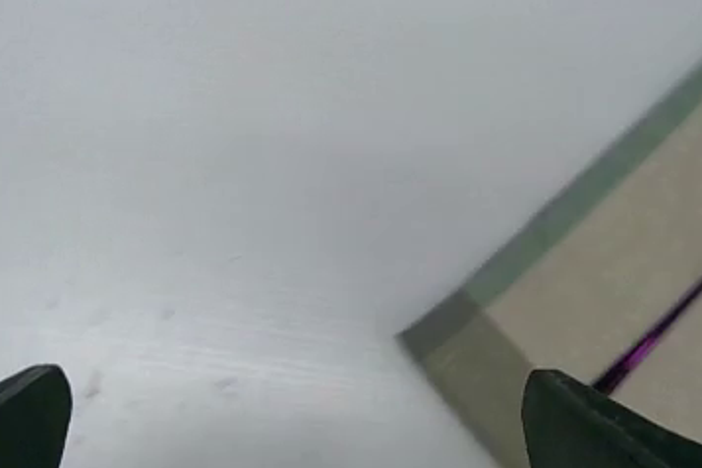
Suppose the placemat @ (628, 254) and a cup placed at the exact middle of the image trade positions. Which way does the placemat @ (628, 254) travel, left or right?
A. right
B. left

B

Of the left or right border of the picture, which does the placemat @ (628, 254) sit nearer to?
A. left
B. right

B

